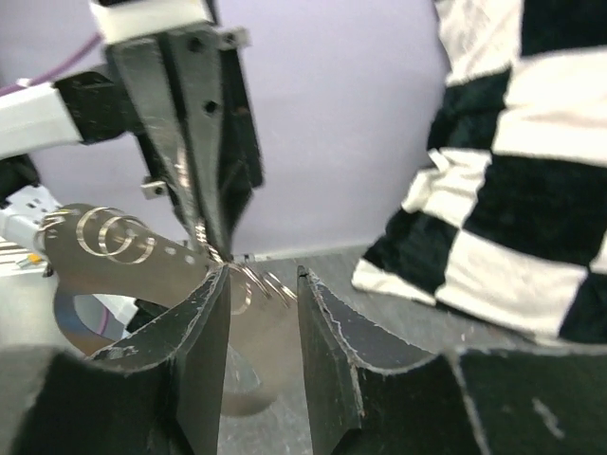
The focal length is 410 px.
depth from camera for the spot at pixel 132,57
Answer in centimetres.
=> ~20.0 cm.
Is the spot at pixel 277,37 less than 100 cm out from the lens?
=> Yep.
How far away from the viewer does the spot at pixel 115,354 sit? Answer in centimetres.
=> ~6.9 cm.
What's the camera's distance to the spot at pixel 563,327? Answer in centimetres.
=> ~58.1 cm.
